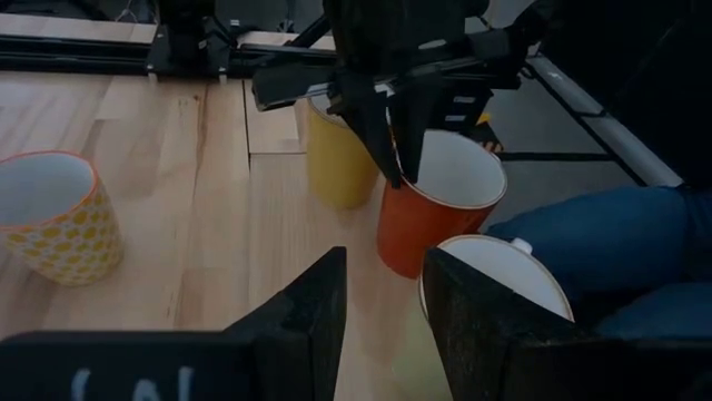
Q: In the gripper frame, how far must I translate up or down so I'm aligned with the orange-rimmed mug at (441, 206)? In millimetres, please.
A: Down by 39mm
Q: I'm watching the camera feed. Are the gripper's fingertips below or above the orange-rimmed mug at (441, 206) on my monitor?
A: Below
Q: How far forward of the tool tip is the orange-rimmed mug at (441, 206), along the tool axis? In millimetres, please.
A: 158mm
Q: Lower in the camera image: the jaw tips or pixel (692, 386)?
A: Pixel (692, 386)
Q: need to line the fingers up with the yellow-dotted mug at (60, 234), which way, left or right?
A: Left
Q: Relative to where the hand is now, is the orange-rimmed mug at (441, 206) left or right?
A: Right
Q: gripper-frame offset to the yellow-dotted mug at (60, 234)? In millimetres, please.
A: Left by 244mm, down by 62mm and forward by 157mm
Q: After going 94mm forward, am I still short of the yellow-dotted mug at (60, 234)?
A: Yes
